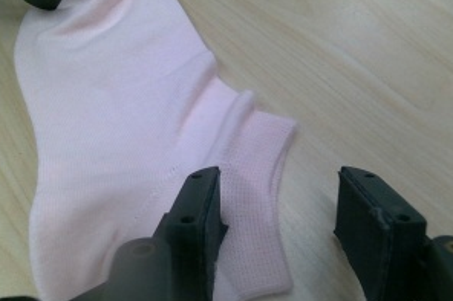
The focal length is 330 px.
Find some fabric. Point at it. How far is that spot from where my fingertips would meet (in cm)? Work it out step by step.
Where the fingertips would meet: pixel (276, 193), depth ≈ 11.2 cm
Fabric: pixel (140, 116), depth ≈ 13.7 cm
Ahead = object depth − fingertip depth = 13.7 − 11.2 = 2.5 cm
Right of the fingertips ≈ -5.4 cm
Down from the fingertips ≈ -3.0 cm
Straight-line distance = √(ahead² + right² + down²) = √(2.5² + (-5.4)² + (-3.0)²) = 6.7 cm
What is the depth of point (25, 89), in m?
0.147
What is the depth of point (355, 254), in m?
0.083
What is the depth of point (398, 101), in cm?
13.7
